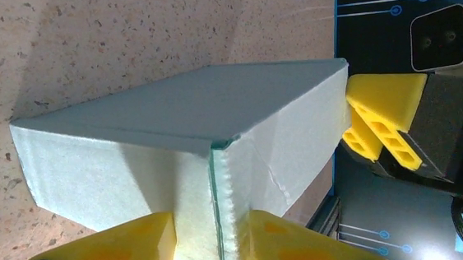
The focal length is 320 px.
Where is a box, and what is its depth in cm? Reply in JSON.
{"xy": [184, 103], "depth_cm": 13.2}
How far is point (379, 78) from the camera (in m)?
0.181
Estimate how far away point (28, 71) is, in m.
0.138
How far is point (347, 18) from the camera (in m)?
0.596
